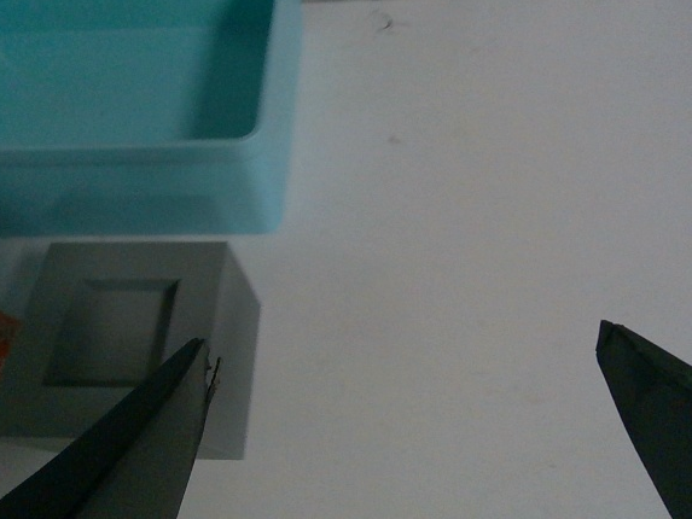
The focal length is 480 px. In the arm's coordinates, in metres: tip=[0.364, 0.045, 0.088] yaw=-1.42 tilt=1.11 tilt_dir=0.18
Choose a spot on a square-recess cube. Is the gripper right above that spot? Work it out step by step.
Square-recess cube: pixel (207, 302)
Spot straight below the gripper: (379, 468)
Gap right in the image ≈ -0.076 m
Gap up in the image ≈ 0.057 m
Image right, in the arm's axes = (cos(yaw), sin(yaw)) = (cos(-1.42), sin(-1.42)) = (0.150, -0.989)
Image up, in the arm's axes = (-sin(yaw), cos(yaw)) = (0.989, 0.150)
Move = gap right · image right + gap up · image up = -0.076 · (0.150, -0.989) + 0.057 · (0.989, 0.150) = (0.045, 0.084) m
Goal = tip + move = (0.364, 0.045) + (0.045, 0.084) = (0.409, 0.129) m
Distance to move = √(0.045² + 0.084²) = 0.095 m
Lined up (within 0.02 m)? 0.095 ≥ 0.02, so no
